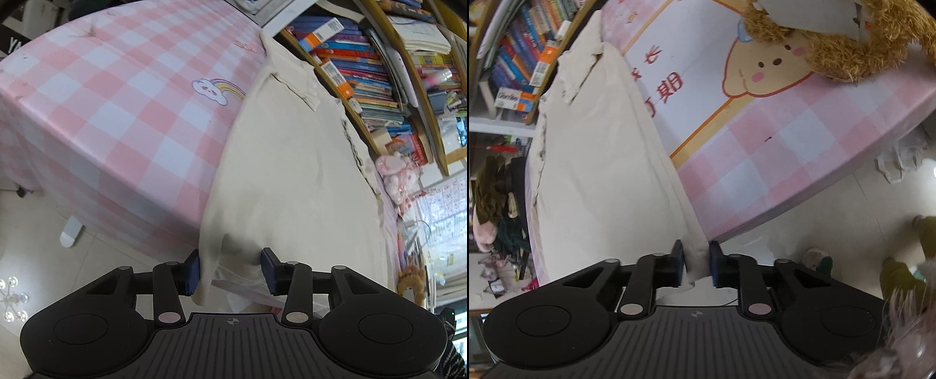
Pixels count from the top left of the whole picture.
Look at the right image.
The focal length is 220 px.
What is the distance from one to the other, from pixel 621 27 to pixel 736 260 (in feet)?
1.205

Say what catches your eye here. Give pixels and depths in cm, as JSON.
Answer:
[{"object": "garment", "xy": [609, 163], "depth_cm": 23.4}]

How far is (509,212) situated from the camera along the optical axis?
0.645 meters

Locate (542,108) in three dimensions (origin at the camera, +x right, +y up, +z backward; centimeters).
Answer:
(-46.1, 26.0, -49.9)

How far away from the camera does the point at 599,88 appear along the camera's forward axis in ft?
0.889

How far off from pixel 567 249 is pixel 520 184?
0.588m

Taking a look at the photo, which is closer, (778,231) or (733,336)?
(733,336)

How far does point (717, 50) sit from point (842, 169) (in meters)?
0.131

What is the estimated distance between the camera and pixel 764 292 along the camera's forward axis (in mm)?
66

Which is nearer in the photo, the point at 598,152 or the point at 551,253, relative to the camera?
the point at 598,152

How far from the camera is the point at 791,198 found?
4.70 inches

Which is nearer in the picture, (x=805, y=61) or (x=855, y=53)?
(x=855, y=53)

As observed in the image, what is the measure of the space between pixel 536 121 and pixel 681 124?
744mm

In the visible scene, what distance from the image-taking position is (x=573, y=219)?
30.1 cm

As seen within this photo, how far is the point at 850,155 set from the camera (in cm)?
9.7

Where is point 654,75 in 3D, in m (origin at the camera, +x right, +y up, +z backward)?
(-0.042, 0.121, -0.195)

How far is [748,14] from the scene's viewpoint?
10.5cm

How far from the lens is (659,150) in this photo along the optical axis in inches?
6.97
